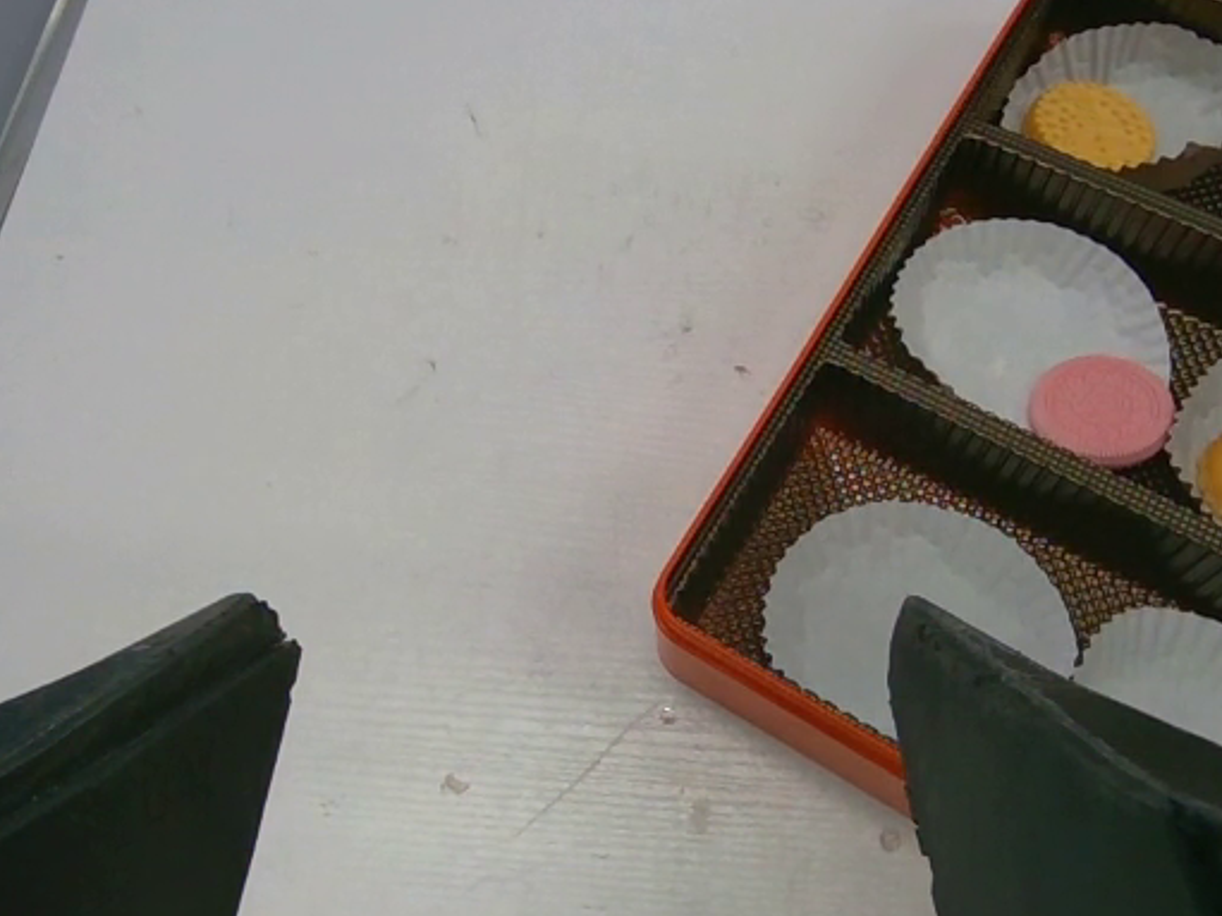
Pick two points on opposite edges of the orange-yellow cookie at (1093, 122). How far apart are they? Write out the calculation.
Actual span ≈ 4.7 cm
Opposite edges: (1036, 98), (1153, 148)
Span in pixels = √((1153 - 1036)² + (148 - 98)²) = 127 px
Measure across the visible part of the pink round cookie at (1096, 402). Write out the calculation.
Actual span ≈ 4.3 cm
Opposite edges: (1043, 376), (1165, 437)
Span in pixels = √((1165 - 1043)² + (437 - 376)²) = 136 px
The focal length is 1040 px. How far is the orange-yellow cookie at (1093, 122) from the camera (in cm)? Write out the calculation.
Distance from the camera = focal length · actual span / span in pixels = 1040 · 4.7 / 127 = 38.5 cm
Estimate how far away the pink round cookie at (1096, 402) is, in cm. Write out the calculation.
Distance from the camera = focal length · actual span / span in pixels = 1040 · 4.3 / 136 = 32.9 cm
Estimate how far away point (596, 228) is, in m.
0.409
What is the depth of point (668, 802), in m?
0.325
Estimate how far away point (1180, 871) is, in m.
0.070
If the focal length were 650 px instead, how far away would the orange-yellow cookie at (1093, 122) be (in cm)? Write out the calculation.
Distance from the camera = focal length · actual span / span in pixels = 650 · 4.7 / 127 = 24.1 cm
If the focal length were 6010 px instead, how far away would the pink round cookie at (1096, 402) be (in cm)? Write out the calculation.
Distance from the camera = focal length · actual span / span in pixels = 6010 · 4.3 / 136 = 190.0 cm
